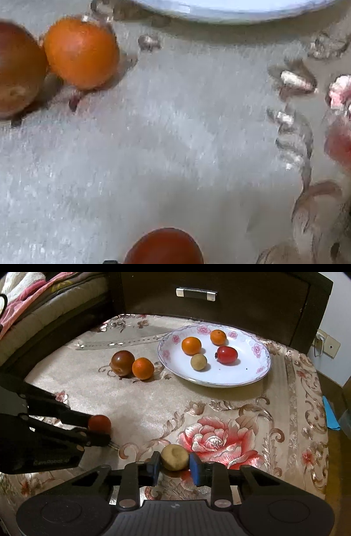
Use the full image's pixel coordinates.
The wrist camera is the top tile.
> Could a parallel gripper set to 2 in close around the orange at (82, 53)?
yes
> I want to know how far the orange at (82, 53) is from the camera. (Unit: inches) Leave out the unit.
7.7
